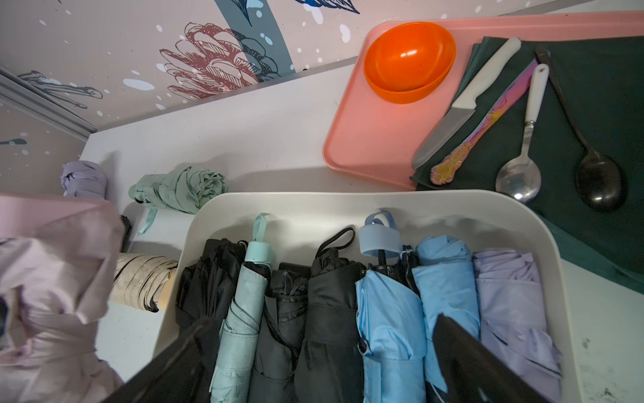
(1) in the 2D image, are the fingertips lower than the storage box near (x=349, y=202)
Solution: yes
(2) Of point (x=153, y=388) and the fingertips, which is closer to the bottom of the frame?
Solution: point (x=153, y=388)
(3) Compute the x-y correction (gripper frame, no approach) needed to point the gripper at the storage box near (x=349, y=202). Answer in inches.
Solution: right: 1.1 inches and down: 1.1 inches
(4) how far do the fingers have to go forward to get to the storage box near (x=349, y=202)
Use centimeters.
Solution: 16.1 centimeters
